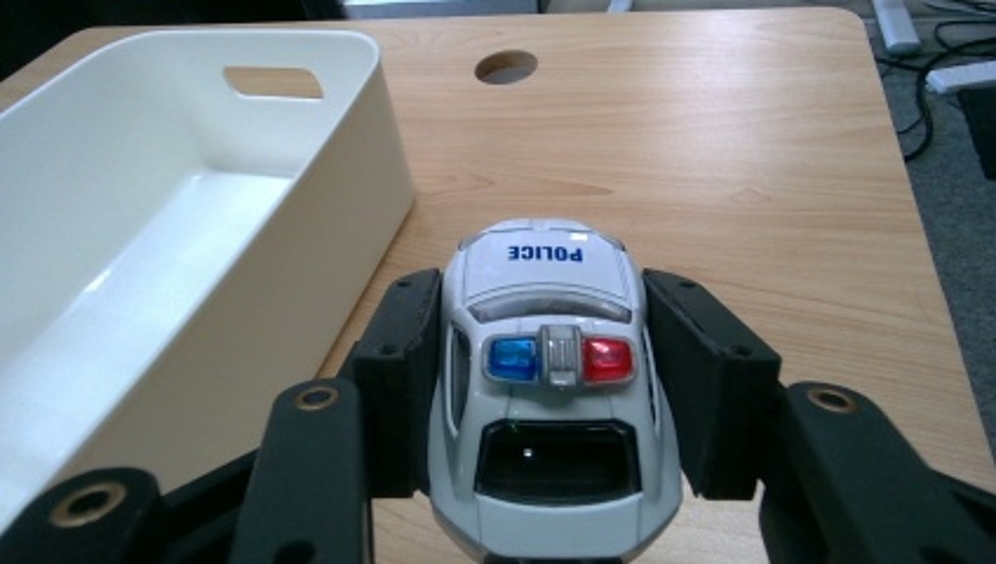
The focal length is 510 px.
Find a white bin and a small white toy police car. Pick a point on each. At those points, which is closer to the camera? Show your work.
White bin: pixel (205, 203), depth ≈ 34.3 cm
Small white toy police car: pixel (555, 468), depth ≈ 7.4 cm
Compare the depths: 7.4 < 34.3
Closer to the camera: small white toy police car
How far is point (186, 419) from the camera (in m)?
0.17
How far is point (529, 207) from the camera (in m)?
0.30
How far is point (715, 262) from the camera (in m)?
0.25
